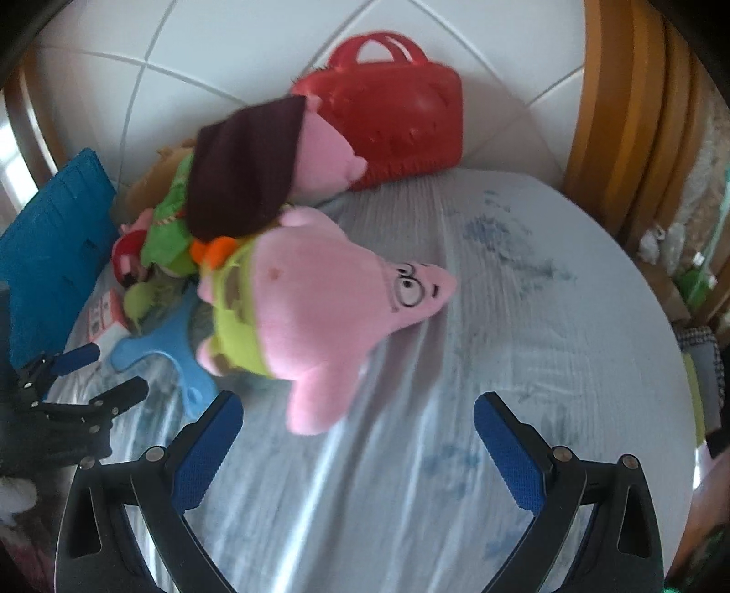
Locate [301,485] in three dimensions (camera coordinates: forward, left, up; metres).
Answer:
(0.224, 0.055, -0.164)

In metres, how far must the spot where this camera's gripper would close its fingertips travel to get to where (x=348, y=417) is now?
0.146

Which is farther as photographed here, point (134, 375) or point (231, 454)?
point (134, 375)

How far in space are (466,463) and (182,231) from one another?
1.473ft

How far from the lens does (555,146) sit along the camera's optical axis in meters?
0.512

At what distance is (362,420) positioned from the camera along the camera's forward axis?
256 mm

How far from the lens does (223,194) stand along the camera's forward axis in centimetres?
29.4

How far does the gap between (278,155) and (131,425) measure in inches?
15.86

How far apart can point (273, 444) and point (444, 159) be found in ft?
1.759

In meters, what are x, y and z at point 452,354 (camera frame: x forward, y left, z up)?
(0.284, -0.098, -0.046)

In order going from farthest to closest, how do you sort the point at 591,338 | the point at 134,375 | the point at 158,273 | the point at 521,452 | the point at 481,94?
the point at 481,94, the point at 158,273, the point at 134,375, the point at 591,338, the point at 521,452

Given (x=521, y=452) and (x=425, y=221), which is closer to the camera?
(x=521, y=452)

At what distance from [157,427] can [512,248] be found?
54.8 centimetres

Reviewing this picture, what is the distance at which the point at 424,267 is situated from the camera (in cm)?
28.4

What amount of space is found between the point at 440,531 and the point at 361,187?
0.521 meters

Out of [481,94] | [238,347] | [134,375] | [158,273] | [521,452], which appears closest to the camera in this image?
[521,452]

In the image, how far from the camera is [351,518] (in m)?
0.202

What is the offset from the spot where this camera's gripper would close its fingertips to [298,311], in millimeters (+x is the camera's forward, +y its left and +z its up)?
(89, 49, 36)

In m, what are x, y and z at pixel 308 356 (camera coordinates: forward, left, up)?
(0.225, 0.042, -0.037)

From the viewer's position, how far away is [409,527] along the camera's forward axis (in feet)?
0.630

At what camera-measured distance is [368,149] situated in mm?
408

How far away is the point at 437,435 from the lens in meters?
0.238

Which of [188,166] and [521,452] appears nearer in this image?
[521,452]

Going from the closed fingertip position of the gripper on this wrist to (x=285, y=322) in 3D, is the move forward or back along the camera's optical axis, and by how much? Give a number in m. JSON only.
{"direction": "forward", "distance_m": 0.088}

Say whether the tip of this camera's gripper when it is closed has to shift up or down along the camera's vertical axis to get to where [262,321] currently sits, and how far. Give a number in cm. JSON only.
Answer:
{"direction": "up", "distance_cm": 2.8}

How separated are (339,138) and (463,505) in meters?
0.439

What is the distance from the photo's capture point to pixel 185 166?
0.347 m
